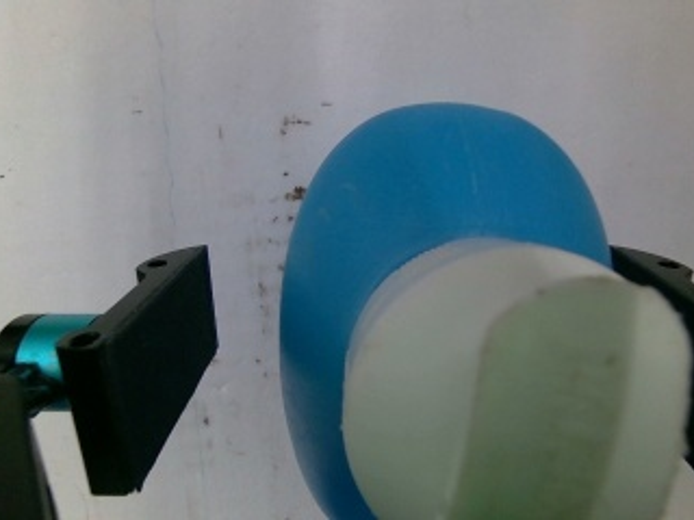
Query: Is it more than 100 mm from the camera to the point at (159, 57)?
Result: yes
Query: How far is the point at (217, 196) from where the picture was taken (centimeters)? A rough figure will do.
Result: Approximately 23 cm.
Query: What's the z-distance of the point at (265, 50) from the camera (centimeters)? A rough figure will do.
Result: Around 22 cm.
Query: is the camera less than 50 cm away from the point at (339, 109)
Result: yes
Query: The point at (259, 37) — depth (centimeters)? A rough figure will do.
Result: 22 cm from the camera.
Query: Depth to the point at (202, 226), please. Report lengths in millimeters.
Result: Approximately 229 mm.
